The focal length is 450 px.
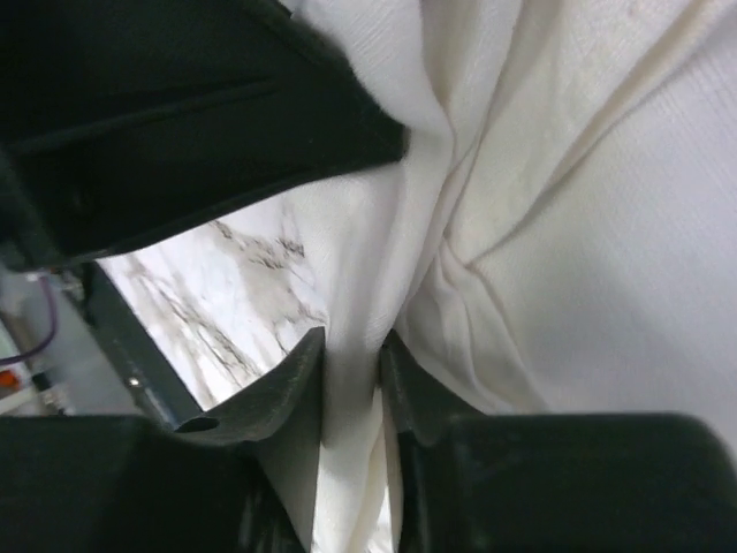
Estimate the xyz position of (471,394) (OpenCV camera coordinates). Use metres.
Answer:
(0.032, 0.037, 0.145)

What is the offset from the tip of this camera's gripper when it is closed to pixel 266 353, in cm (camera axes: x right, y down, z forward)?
(-4.8, 1.8, 8.4)

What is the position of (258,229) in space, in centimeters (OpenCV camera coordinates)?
(-4.9, -2.1, 19.4)

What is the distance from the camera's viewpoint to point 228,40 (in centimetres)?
8.5

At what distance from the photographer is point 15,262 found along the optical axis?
80mm

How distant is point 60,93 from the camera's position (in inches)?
3.01

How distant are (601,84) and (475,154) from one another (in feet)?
0.112

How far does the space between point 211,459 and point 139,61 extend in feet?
0.227

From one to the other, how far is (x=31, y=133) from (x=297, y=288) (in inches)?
5.02

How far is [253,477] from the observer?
6.2 cm

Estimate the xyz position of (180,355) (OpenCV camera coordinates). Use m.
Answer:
(-0.135, 0.054, 0.317)

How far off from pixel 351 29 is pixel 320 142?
24mm

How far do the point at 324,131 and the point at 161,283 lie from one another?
0.227 m

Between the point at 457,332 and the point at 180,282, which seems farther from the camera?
the point at 180,282

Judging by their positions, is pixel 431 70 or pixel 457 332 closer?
pixel 431 70

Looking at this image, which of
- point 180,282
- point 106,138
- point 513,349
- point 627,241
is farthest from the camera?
point 180,282

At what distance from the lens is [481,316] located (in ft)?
0.437

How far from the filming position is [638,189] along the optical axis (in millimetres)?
96

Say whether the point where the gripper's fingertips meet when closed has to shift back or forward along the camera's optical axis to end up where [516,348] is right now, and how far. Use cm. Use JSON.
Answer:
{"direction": "back", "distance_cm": 1.8}

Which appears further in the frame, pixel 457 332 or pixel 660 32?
pixel 457 332

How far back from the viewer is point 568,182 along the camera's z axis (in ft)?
0.346

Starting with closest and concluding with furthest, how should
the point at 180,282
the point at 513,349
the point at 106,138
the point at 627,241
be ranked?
the point at 106,138 → the point at 627,241 → the point at 513,349 → the point at 180,282

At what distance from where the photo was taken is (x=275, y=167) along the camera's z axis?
0.329 feet

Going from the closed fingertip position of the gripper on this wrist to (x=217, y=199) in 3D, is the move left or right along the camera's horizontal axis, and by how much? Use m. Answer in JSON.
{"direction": "left", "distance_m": 0.027}

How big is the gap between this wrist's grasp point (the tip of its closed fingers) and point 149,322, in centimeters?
24.3

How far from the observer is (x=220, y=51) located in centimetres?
8.5

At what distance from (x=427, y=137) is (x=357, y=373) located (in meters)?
0.071
